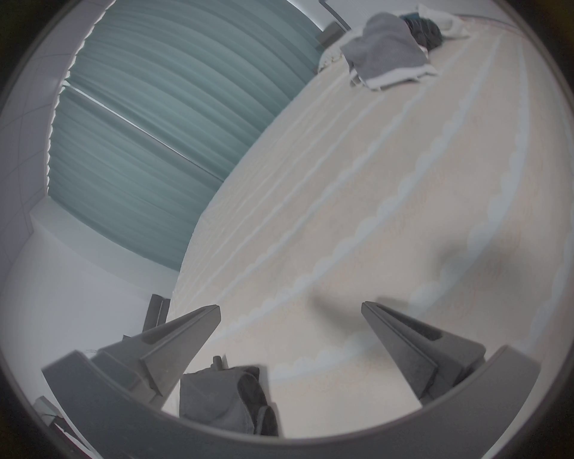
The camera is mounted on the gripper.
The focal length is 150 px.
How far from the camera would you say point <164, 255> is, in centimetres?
180.1 centimetres
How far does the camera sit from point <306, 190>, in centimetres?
23.0 centimetres
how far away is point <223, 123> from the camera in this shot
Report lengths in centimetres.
112.2 centimetres
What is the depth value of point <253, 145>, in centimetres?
94.4 centimetres
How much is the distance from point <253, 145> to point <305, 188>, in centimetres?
90.6 centimetres
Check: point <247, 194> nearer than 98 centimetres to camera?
yes
